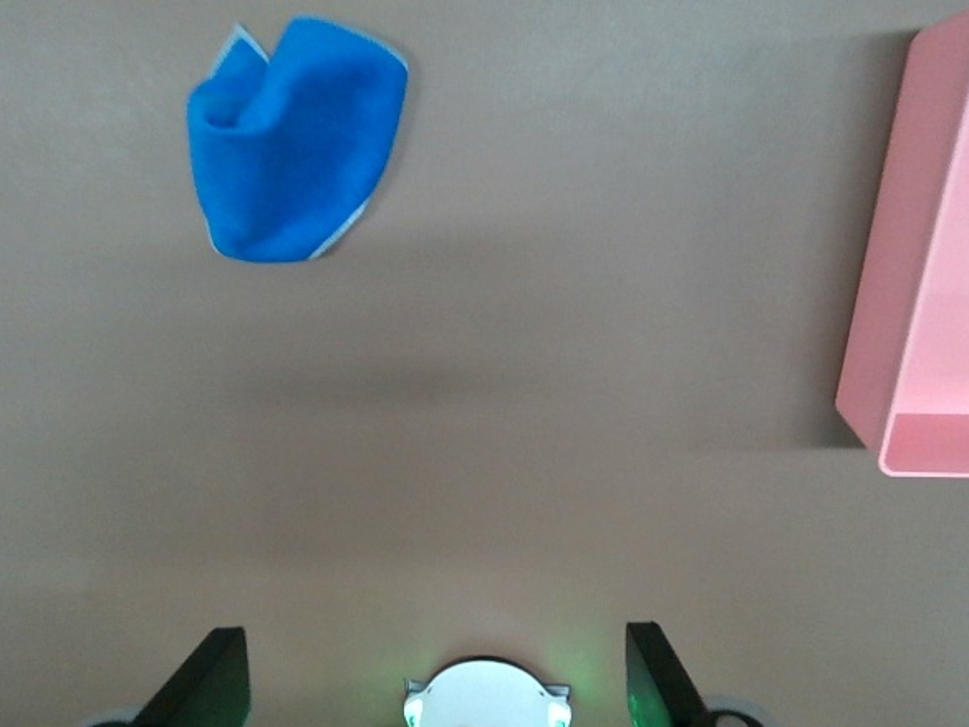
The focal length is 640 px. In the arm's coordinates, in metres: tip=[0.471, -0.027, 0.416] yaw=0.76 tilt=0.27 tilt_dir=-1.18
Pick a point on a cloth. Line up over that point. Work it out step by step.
Cloth: at (297, 138)
Where the gripper would land: (512, 294)
Gap right in the image ≈ -0.157 m
Gap up in the image ≈ 0.125 m
Image right, in the arm's axes = (cos(yaw), sin(yaw)) = (cos(0.76), sin(0.76)) = (0.725, 0.689)
Image up, in the arm's axes = (-sin(yaw), cos(yaw)) = (-0.689, 0.725)
Move = gap right * image right + gap up * image up = -0.157 * (0.725, 0.689) + 0.125 * (-0.689, 0.725) = (-0.200, -0.018) m
New position = tip + move = (0.471, -0.027) + (-0.200, -0.018) = (0.271, -0.045) m
Length of the move = sqrt((-0.200)^2 + (-0.018)^2) = 0.201 m
Lined up before the move (within 0.02 m)? 0.201 >= 0.02, so no
